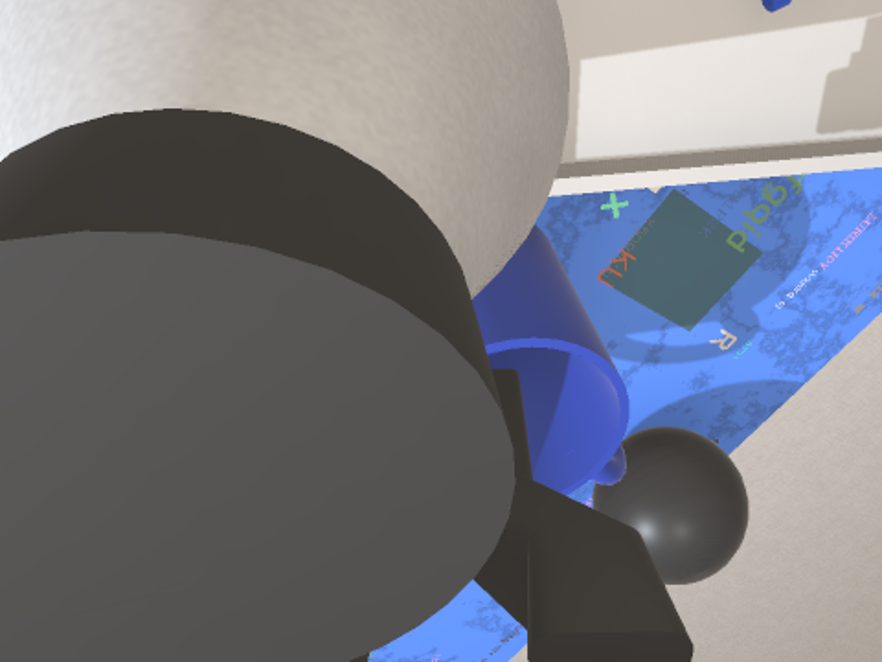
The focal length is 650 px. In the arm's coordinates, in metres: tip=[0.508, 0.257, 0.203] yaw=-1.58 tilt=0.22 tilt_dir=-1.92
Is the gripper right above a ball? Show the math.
Ball: pixel (678, 502)
Spot straight below the gripper: (412, 164)
Gap right in the picture ≈ 0.092 m
Gap up in the picture ≈ -0.130 m
Picture right, in the arm's axes = (cos(yaw), sin(yaw)) = (cos(-1.58), sin(-1.58)) = (-0.009, -1.000)
Picture up, in the arm's axes = (-sin(yaw), cos(yaw)) = (1.000, -0.009)
Move = gap right · picture right + gap up · picture up = 0.092 · (-0.009, -1.000) + (-0.130) · (1.000, -0.009) = (-0.131, -0.091) m
Goal = tip + move = (0.508, 0.257) + (-0.131, -0.091) = (0.377, 0.166) m
Length of the move = √((-0.131)² + (-0.091)²) = 0.160 m
Lined up (within 0.02 m)? 0.160 ≥ 0.02, so no
